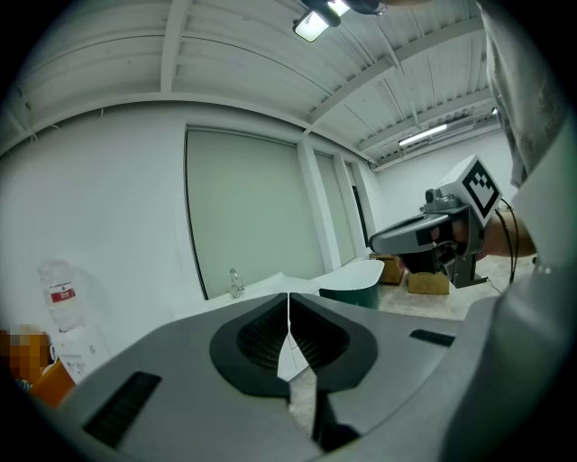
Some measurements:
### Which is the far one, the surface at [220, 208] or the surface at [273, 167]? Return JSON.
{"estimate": "surface at [273, 167]"}

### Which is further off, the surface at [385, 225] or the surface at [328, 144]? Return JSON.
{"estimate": "surface at [385, 225]"}

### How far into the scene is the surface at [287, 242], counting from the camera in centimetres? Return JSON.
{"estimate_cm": 164}

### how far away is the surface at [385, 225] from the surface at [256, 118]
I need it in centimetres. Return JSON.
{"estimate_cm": 420}

